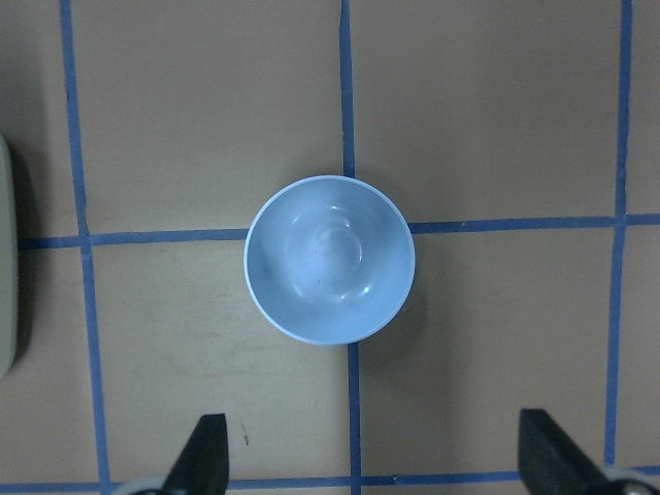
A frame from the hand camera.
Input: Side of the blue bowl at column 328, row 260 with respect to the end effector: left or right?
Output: left
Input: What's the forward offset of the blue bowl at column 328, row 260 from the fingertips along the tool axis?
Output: about 10.8 inches
